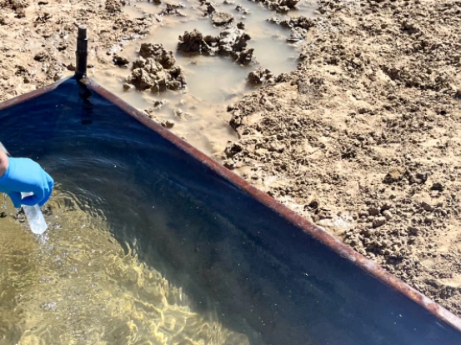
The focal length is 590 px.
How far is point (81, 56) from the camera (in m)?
2.65
